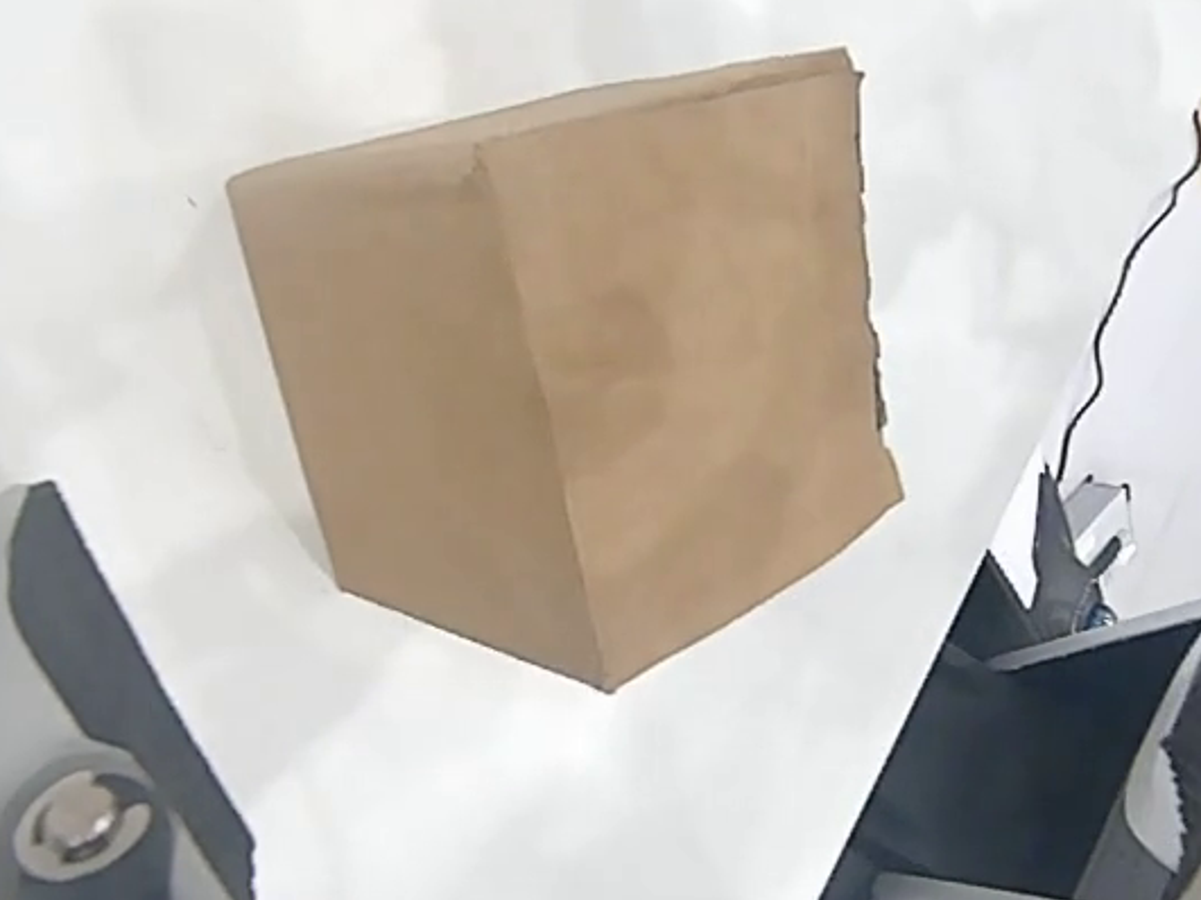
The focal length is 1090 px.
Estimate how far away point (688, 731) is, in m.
0.298
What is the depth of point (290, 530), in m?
0.206
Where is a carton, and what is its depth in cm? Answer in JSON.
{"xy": [573, 353], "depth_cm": 14.6}
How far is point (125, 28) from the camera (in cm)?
17.1
